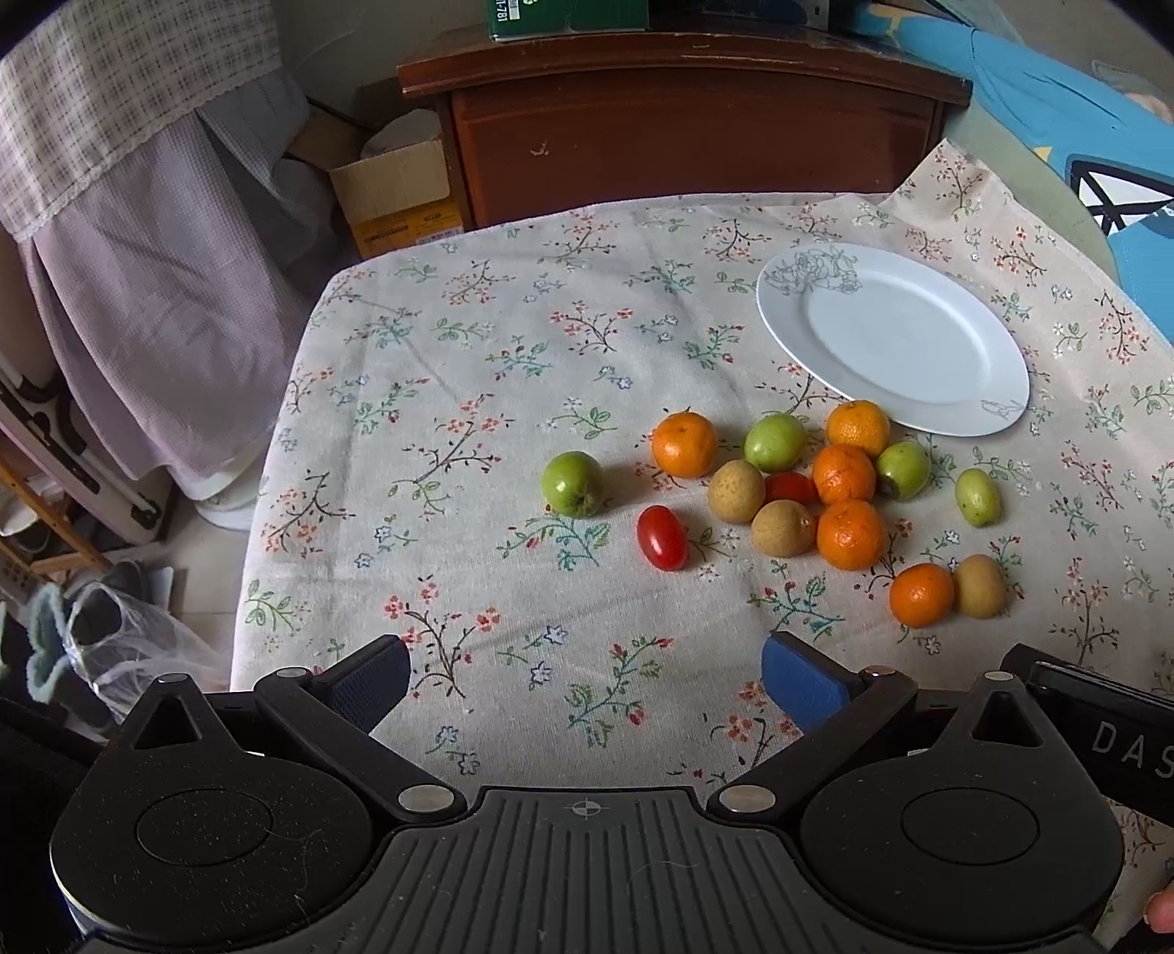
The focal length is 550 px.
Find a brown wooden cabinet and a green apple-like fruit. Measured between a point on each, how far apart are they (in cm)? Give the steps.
Brown wooden cabinet: at (682, 124), depth ≈ 35.8 cm
Green apple-like fruit: at (573, 483), depth ≈ 23.8 cm
Difference across the image ≈ 30.9 cm
Depth difference = 35.8 - 23.8 = 12.0 cm
Total distance = √(difference across the image² + depth difference²) = √(30.9² + 12.0²) = 33.1 cm
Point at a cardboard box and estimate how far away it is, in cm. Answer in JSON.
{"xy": [392, 195], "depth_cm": 47.6}
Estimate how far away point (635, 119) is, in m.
0.352
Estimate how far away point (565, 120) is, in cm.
34.7
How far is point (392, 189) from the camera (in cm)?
47.2
